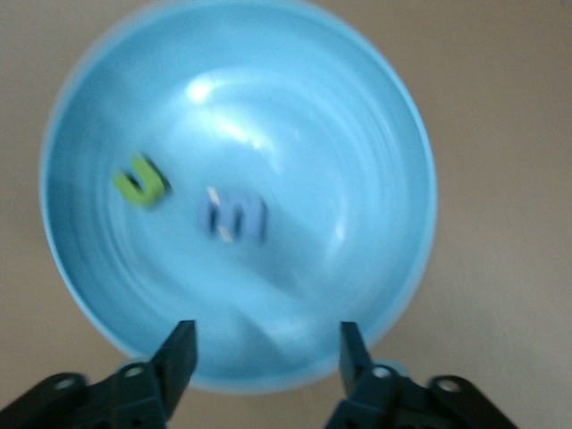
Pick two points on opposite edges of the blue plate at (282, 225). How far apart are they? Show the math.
Actual size: about 19.8 cm
Edge pixels: (41, 196), (435, 196)
Size in the image = 435 - 41 = 394 px
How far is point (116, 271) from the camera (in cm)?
19.6
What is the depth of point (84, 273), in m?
0.19
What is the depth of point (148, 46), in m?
0.17
